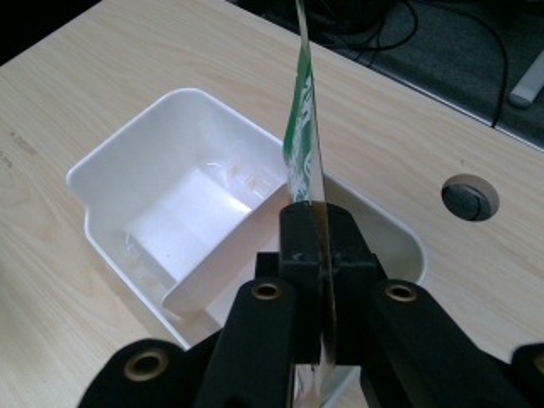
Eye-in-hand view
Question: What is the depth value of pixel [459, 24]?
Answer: Approximately 53.9 inches.

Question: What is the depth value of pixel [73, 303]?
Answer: Approximately 12.5 inches.

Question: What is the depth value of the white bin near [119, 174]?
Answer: Approximately 11.9 inches.

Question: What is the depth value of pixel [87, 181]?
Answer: Approximately 11.1 inches.

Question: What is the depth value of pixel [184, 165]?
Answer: Approximately 13.9 inches.

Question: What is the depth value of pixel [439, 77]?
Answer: Approximately 49.8 inches.

